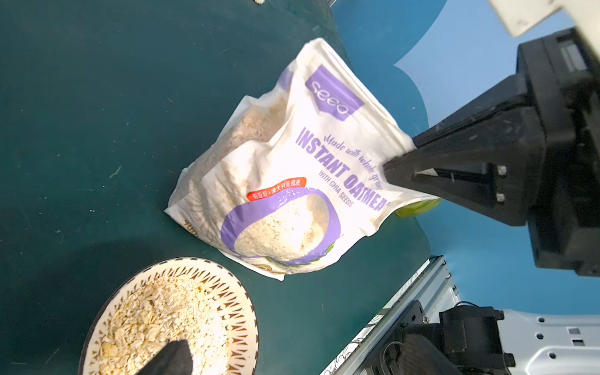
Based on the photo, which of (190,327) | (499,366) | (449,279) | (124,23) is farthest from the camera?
(449,279)

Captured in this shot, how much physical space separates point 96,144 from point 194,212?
10.4cm

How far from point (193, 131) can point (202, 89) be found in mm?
58

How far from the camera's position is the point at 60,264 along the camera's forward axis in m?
0.19

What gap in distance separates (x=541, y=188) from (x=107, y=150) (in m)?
0.30

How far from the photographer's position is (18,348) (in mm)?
162

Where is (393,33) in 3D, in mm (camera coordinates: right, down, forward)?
(222, -343, 641)

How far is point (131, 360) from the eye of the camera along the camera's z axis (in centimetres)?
16.7

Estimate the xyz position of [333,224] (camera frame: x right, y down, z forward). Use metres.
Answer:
(0.022, 0.023, 0.179)

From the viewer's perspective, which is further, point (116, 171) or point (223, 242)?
point (116, 171)

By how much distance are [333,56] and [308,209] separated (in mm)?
86

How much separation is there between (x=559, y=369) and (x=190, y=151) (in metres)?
0.43

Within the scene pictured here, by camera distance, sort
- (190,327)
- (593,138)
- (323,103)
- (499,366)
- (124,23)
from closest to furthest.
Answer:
(593,138), (323,103), (190,327), (124,23), (499,366)

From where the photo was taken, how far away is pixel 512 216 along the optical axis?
142 mm

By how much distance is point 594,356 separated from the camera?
0.25 meters

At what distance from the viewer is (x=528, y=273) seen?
581 millimetres

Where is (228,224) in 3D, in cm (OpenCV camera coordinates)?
(-5.1, 2.4, 18.9)

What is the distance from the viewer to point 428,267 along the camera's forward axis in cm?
60.9

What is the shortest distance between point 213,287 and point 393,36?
0.66 m

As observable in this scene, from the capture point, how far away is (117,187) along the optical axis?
22.6cm

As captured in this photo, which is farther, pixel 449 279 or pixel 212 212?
pixel 449 279

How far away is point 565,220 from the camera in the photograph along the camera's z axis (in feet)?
0.39

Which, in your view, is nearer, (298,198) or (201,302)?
(298,198)
